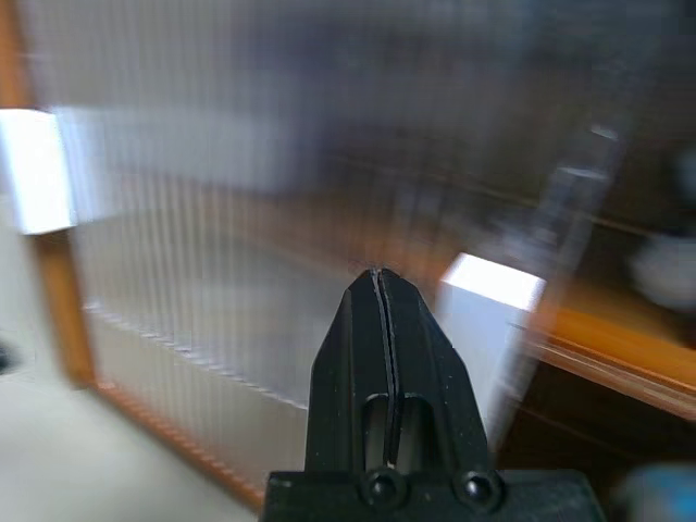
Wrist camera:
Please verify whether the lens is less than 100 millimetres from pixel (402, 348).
Yes.

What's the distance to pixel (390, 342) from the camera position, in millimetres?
77 millimetres.

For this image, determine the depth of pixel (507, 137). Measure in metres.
0.104 metres.

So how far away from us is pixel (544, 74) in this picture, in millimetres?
96 millimetres.

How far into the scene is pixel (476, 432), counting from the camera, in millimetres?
66 millimetres.

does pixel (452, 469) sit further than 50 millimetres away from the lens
Yes.

